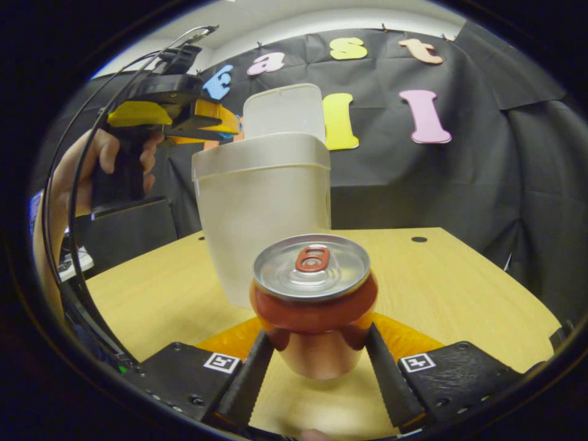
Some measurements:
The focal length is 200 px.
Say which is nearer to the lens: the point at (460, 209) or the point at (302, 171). the point at (302, 171)
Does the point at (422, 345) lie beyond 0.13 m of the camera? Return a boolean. false
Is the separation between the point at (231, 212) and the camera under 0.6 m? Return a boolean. true
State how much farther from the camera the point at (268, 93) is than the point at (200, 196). about 0.096 m
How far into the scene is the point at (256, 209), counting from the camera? about 0.254 m
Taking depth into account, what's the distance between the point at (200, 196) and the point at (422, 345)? about 0.320 m
